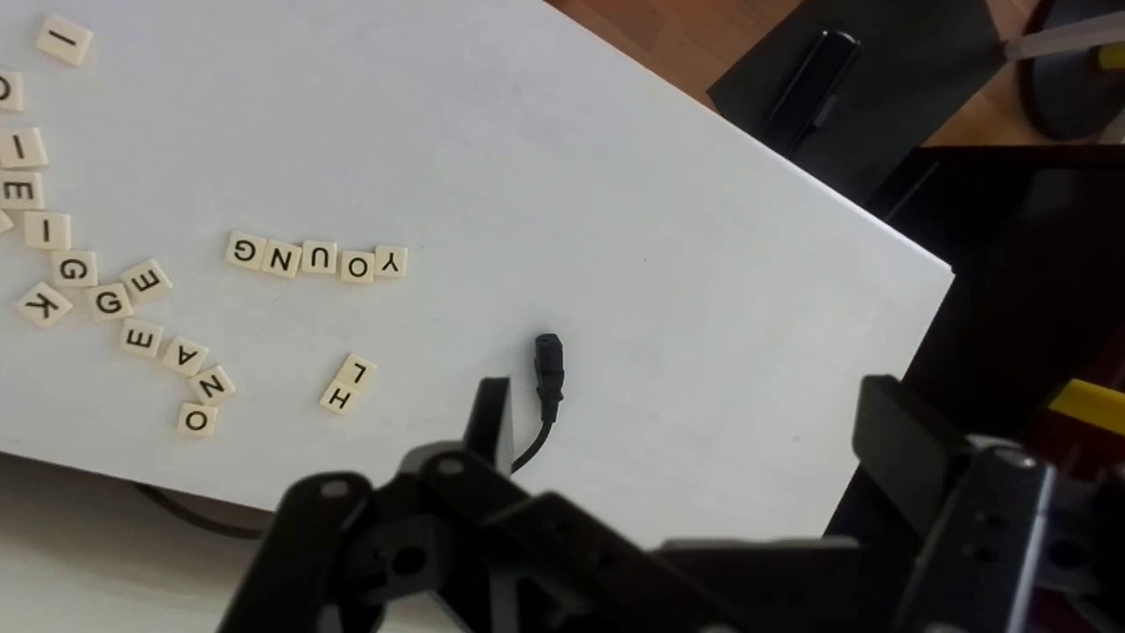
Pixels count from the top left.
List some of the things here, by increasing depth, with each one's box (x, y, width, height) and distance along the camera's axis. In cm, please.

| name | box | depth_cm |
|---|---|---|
| black power cable | [134, 484, 131, 57] | 39.0 |
| black power cable | [512, 333, 53, 141] | 42.6 |

